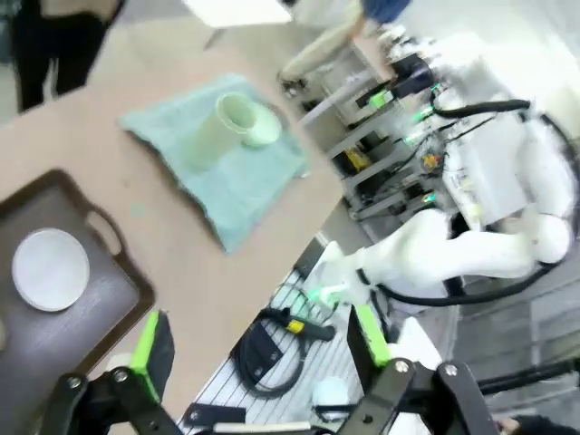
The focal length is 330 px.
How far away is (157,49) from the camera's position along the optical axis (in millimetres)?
1904

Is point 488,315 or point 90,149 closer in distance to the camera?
point 90,149

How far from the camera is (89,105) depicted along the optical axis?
553 millimetres

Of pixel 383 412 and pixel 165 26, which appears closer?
pixel 383 412

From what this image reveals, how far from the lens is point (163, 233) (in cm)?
57.8

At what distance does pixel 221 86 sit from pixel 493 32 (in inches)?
179.08

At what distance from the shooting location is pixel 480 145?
7.246ft

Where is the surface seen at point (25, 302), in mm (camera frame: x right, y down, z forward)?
(-380, 115, 371)

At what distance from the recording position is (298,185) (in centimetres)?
88.3

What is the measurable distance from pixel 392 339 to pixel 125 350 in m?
0.92

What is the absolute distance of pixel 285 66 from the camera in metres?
2.89

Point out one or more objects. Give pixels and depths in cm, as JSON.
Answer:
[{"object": "white bowl", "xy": [49, 269], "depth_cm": 38.7}]

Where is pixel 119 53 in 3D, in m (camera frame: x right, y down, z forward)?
(-1.026, -1.067, 1.689)

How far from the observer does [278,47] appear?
2967 mm

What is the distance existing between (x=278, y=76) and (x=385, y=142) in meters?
1.11

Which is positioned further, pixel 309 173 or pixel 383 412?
pixel 309 173

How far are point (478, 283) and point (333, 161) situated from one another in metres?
2.44

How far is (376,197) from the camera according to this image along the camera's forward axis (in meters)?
2.51
